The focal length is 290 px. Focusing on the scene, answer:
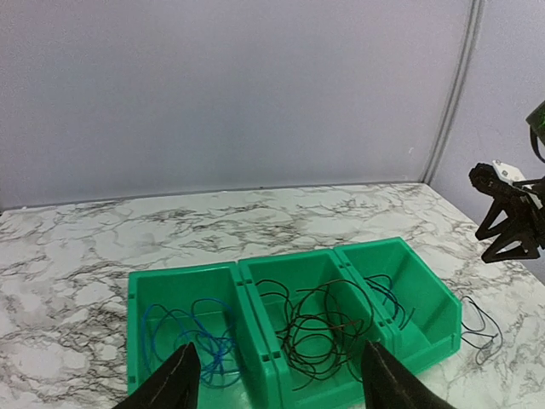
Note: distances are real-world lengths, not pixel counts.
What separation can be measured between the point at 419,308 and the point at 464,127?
0.616m

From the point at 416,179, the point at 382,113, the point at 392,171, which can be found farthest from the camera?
the point at 416,179

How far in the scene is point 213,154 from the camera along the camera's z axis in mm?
575

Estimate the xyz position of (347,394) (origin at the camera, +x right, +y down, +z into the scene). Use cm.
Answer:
(6.6, 17.3, 22.7)

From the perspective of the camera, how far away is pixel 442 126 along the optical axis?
742 mm

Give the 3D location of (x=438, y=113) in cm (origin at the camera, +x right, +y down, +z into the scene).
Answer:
(47.0, -28.2, 72.1)

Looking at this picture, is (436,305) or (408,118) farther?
(408,118)

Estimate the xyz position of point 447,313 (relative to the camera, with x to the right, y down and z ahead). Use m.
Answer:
(0.214, 0.131, 0.303)

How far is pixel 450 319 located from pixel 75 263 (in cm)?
53.3

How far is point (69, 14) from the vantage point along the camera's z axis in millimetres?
325

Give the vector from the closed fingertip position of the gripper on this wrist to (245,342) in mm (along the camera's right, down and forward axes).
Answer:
(-32, 77, 167)

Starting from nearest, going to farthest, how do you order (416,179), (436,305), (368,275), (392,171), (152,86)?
(436,305)
(368,275)
(152,86)
(392,171)
(416,179)

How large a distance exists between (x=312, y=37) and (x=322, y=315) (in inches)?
19.90

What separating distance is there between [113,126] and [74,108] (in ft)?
0.290

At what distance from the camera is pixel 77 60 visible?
377mm

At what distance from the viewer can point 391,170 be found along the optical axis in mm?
775

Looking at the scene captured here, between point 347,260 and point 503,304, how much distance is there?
0.352 metres

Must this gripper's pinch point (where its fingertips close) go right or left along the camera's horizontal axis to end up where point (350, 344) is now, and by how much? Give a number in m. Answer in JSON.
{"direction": "right", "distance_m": 0.083}

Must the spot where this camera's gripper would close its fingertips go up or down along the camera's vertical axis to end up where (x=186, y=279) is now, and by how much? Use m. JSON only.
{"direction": "down", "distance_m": 0.021}

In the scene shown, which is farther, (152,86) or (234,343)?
(152,86)

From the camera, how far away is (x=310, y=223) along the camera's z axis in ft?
1.760

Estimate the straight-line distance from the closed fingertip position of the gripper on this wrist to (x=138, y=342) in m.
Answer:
0.185

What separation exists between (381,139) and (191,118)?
1.553ft

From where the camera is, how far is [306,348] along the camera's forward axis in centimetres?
31.0

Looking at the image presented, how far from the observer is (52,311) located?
0.284 meters

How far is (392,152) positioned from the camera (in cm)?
73.9
